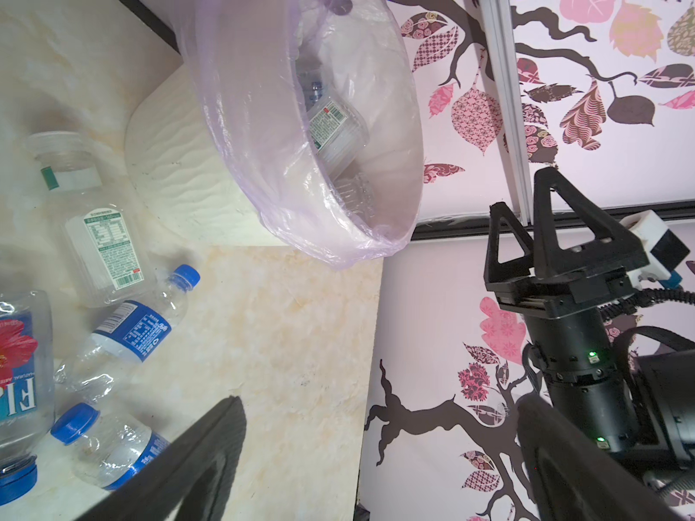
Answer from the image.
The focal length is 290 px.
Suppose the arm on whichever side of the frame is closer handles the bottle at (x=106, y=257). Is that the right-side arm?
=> no
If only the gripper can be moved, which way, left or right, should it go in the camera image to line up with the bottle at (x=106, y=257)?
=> left
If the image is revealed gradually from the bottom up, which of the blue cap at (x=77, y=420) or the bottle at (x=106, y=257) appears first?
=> the blue cap
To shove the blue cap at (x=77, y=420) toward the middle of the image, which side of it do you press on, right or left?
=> left
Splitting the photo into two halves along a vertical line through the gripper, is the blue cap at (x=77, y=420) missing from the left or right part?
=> right
